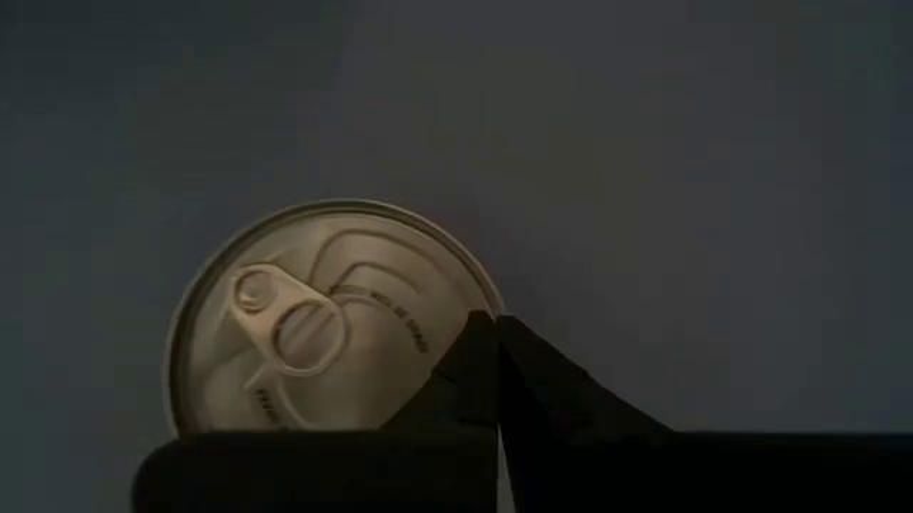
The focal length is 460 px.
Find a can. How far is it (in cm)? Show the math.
Pixel: (331, 299)
Edge pixels: (174, 319), (501, 310)
Size in pixels = √((501 - 174)² + (319 - 310)²) = 327 px
Physical size ≈ 8.6 cm
Distance = focal length × physical size / size in pixels = 460 × 8.6 / 327 = 12.1 cm
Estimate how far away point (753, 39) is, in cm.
16.9
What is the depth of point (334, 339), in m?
0.12
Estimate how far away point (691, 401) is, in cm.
15.9
